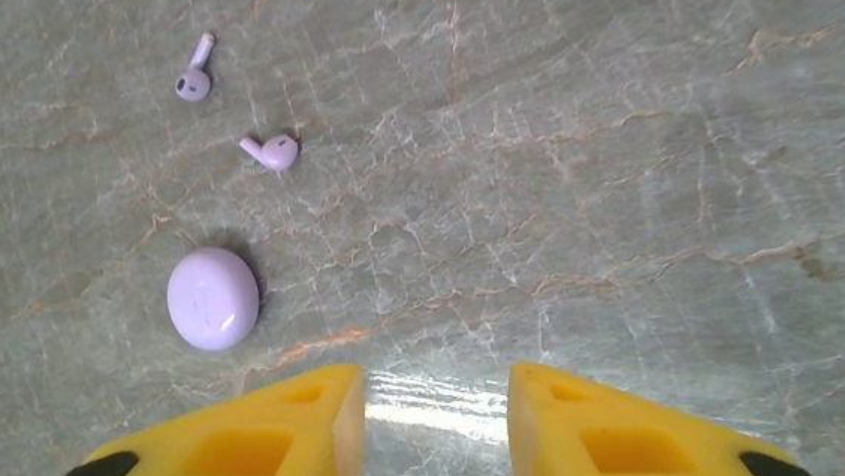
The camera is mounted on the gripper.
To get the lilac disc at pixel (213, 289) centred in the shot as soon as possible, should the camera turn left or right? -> Left
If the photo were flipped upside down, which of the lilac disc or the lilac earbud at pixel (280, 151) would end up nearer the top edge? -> The lilac disc
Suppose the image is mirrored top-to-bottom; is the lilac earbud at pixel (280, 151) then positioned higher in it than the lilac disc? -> No
